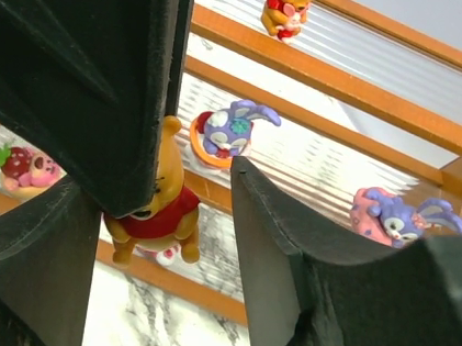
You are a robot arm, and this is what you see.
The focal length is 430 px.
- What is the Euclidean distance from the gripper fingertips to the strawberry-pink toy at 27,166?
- 12.9 in in a straight line.
